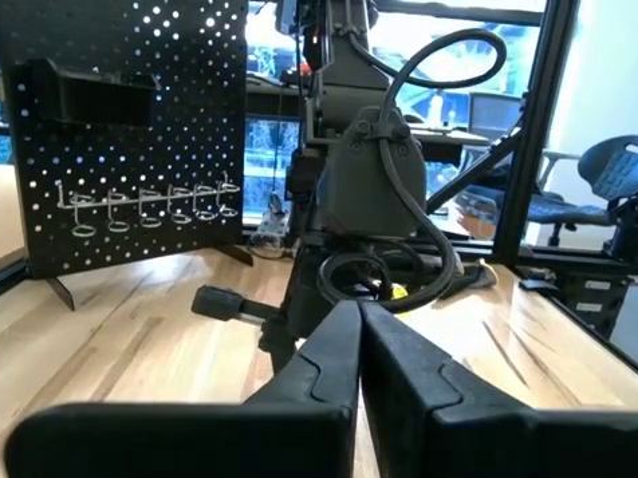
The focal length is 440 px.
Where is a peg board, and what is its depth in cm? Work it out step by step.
Location: (170, 39)
Edge pixels: (12, 138), (244, 138)
Apparent span = 244 - 12 = 232 px
Physical span ≈ 28.5 cm
Distance from the camera = focal length · physical span / apparent span = 440 · 28.5 / 232 = 54.1 cm
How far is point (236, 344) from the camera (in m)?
0.451
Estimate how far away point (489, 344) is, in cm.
49.5
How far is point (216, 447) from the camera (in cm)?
3.6
